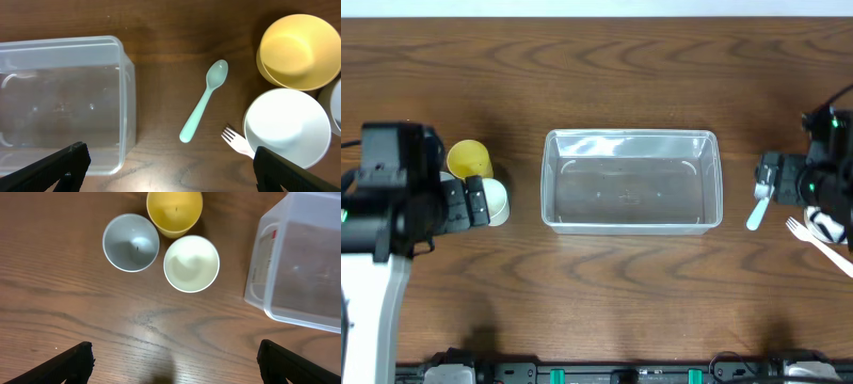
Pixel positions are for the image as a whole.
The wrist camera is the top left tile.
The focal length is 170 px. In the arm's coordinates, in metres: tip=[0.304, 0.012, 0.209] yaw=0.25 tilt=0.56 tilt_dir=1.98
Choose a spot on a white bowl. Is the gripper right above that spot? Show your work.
White bowl: at (288, 128)
Going straight down, the gripper lands at: (181, 129)
Error right in the picture ≈ 0.184 m
Error up in the picture ≈ 0.005 m
Picture right, in the arm's axes = (cos(yaw), sin(yaw)) = (cos(0.25), sin(0.25)) = (0.969, 0.247)
Picture up, in the arm's axes = (-sin(yaw), cos(yaw)) = (-0.247, 0.969)
Move = error right · picture right + error up · picture up = 0.184 · (0.969, 0.247) + 0.005 · (-0.247, 0.969) = (0.177, 0.050) m
Target = tip + move = (0.304, 0.012) + (0.177, 0.050) = (0.481, 0.062) m
Length of the move = √(0.177² + 0.050²) = 0.184 m
Lined up (within 0.02 m)? 0.184 ≥ 0.02, so no
